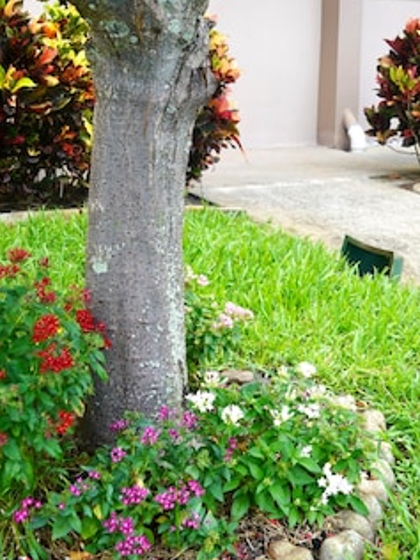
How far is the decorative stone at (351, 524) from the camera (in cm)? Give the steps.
Edge pixels: (332, 517), (374, 531)
Physical size ≈ 11.6 cm
Size in pixels = √((374 - 332)² + (531 - 517)²) = 44 px
Focal length ≈ 970 px
Depth = focal length × physical size / size in pixels = 970 × 11.6 / 44 = 255.7 cm
